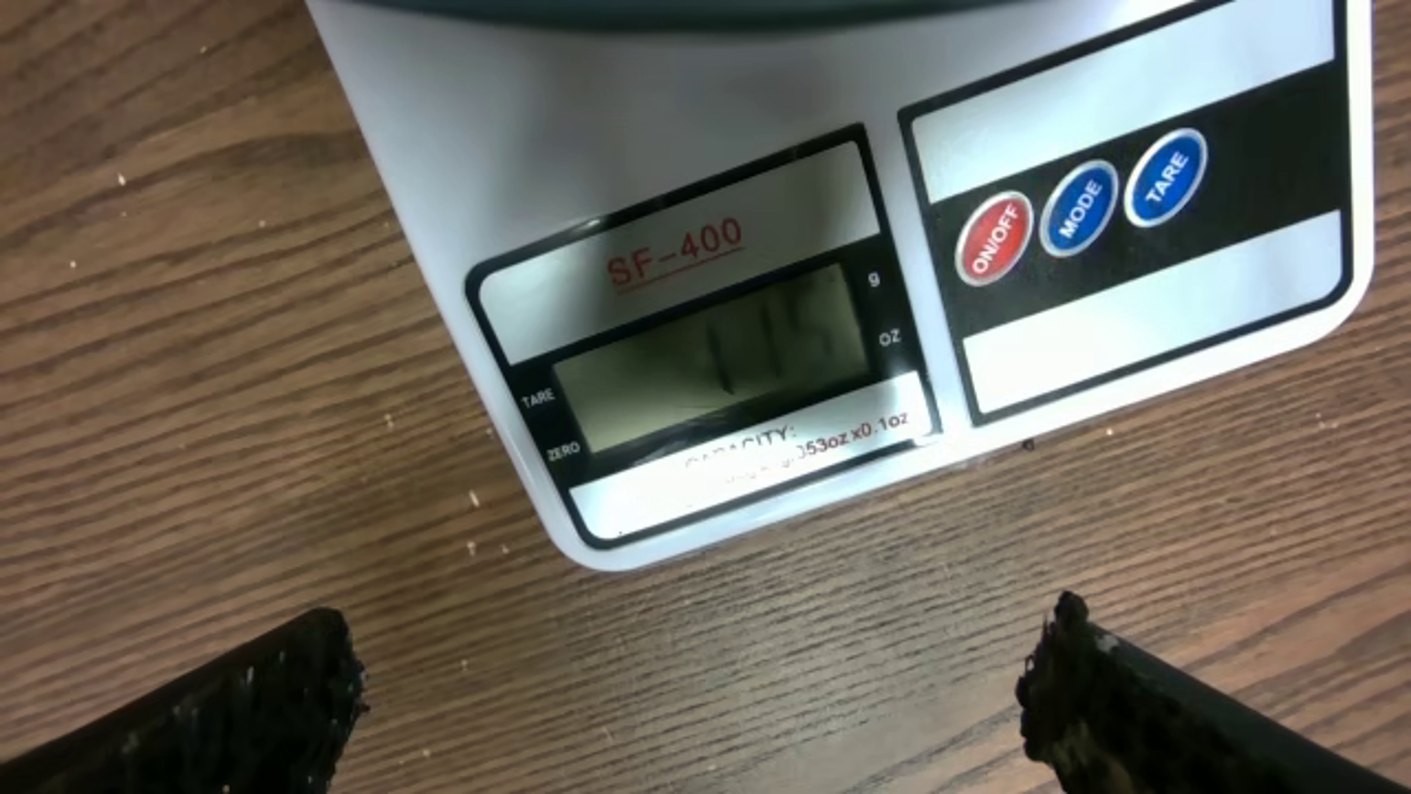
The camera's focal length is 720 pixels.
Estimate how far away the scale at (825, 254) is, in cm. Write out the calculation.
Real size ~ 15.8 cm
Edges: (428, 284), (1365, 284)
Size in the image = 1365 - 428 = 937 px
Distance = focal length * real size / size in the image = 720 * 15.8 / 937 = 12.1 cm
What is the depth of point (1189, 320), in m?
0.12
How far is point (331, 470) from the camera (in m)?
0.14
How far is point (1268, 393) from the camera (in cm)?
14.2
